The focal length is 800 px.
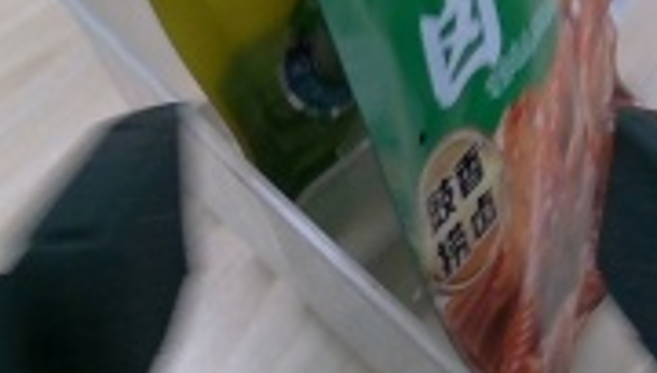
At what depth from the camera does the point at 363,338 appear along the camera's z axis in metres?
0.190

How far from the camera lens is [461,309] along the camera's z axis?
0.132 metres

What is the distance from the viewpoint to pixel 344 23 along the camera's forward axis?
106 mm

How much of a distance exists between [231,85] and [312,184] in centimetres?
4.3

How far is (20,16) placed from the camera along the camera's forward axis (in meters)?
0.290

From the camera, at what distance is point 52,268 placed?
0.072m

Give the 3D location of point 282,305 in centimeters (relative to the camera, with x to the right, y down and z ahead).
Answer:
(-1.3, 3.4, 23.0)

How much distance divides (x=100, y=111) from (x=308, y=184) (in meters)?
0.117

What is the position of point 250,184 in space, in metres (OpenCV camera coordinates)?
(-0.015, 0.000, 0.149)

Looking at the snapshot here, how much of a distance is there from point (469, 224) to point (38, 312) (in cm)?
7.4

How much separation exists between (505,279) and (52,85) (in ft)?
0.627

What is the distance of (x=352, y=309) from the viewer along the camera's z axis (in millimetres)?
166

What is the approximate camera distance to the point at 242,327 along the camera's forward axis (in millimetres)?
228

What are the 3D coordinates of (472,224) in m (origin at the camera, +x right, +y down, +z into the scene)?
(0.023, 0.006, 0.129)

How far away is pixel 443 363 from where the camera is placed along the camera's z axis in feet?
0.423

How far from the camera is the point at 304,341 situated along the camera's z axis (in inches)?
8.86
